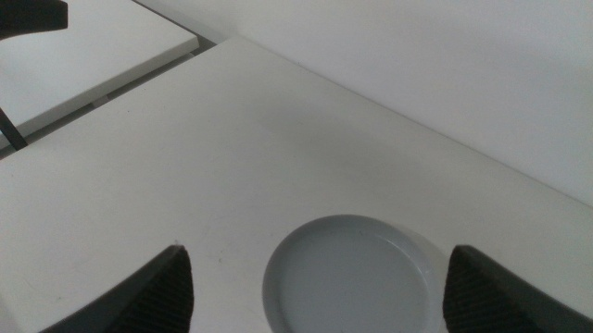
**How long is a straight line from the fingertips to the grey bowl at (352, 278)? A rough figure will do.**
38 centimeters

